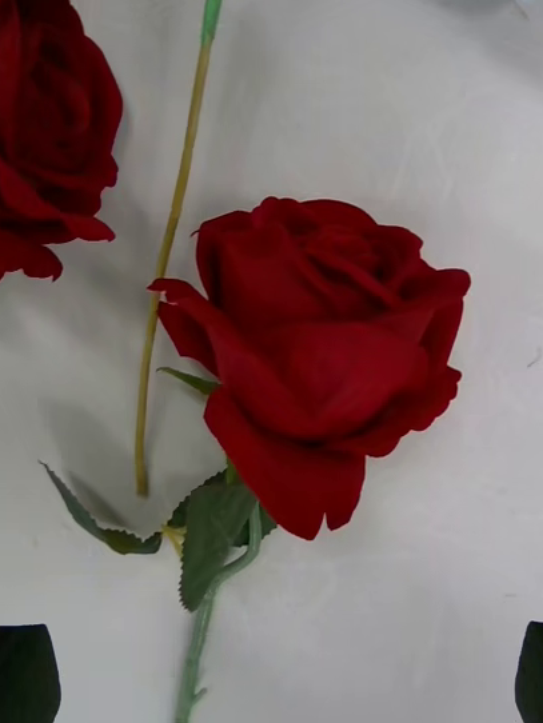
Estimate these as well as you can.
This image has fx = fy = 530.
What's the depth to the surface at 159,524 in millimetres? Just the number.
199
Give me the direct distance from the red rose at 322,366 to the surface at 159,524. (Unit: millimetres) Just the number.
111
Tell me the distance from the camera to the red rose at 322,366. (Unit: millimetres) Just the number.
125
